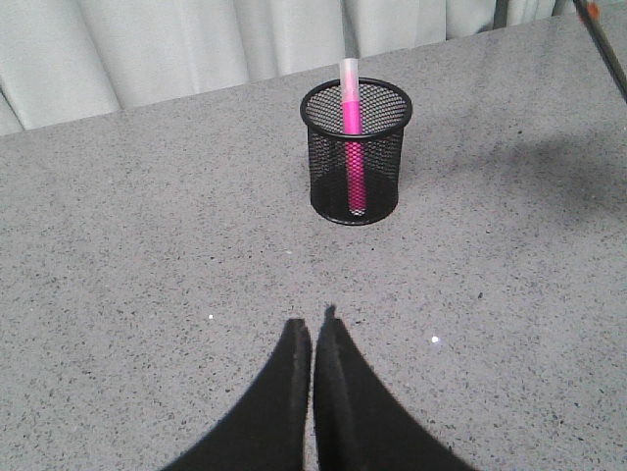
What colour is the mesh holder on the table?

The mesh holder is black.

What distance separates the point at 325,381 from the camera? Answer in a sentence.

Along the camera's viewing axis, the point at 325,381 is 8.8 cm out.

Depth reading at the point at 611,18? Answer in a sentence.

The depth of the point at 611,18 is 70.2 cm.

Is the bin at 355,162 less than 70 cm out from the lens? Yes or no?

Yes

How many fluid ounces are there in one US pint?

There are 16 US fluid ounces in one US pint.

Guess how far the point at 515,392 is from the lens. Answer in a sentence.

From where the picture was taken, the point at 515,392 is about 30.9 cm away.

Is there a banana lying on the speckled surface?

No, there is no banana on the surface.

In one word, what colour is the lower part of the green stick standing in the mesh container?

Pink

